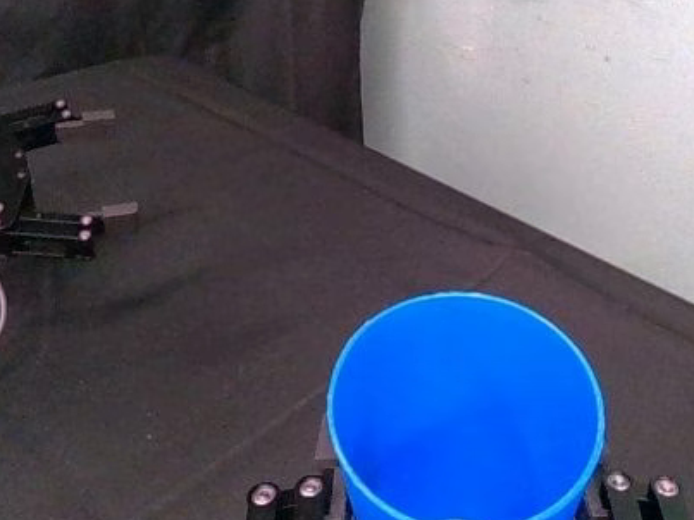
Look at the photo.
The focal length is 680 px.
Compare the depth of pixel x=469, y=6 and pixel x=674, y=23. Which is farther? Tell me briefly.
Farther: pixel x=469, y=6
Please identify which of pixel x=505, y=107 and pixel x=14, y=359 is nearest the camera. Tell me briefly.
pixel x=14, y=359
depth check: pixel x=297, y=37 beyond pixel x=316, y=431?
yep
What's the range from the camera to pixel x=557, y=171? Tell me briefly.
Approximately 31.3in.
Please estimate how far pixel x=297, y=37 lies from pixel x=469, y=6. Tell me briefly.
Estimated: 9.1in.
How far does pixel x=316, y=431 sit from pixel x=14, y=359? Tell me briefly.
About 7.5in apart.
